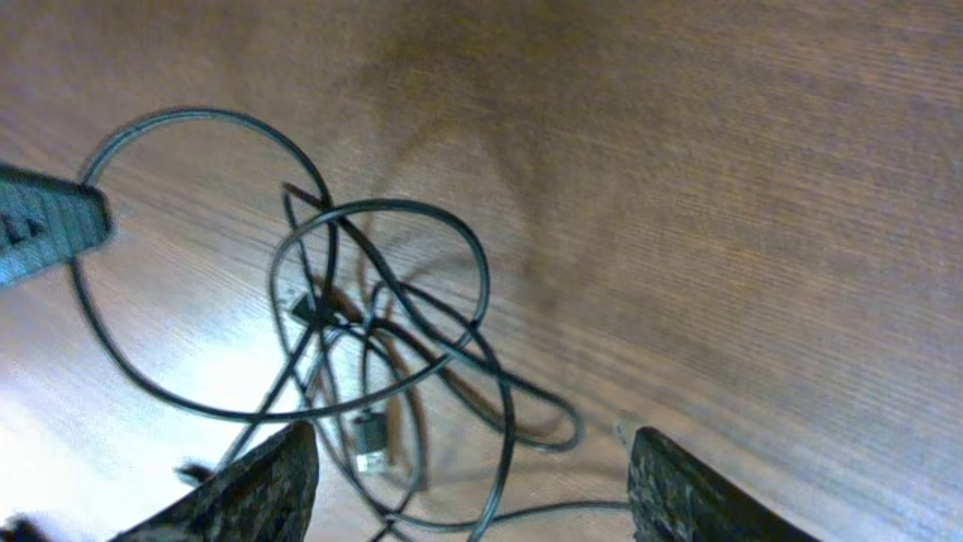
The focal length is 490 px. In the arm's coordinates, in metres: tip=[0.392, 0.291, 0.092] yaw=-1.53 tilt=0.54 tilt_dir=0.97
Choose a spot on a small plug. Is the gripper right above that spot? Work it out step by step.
Small plug: at (369, 422)
Spot straight below the gripper: (593, 336)
Error right in the image ~ -0.103 m
Error up in the image ~ -0.053 m
Image right, in the arm's axes = (cos(yaw), sin(yaw)) = (cos(-1.53), sin(-1.53)) = (0.041, -0.999)
Image up, in the arm's axes = (-sin(yaw), cos(yaw)) = (0.999, 0.041)
Move = error right * image right + error up * image up = -0.103 * (0.041, -0.999) + (-0.053) * (0.999, 0.041) = (-0.057, 0.101) m
Target = tip + move = (0.392, 0.291) + (-0.057, 0.101) = (0.335, 0.392) m
Distance to move = sqrt((-0.057)**2 + 0.101**2) = 0.116 m
Lined up (within 0.02 m)? 0.116 >= 0.02, so no
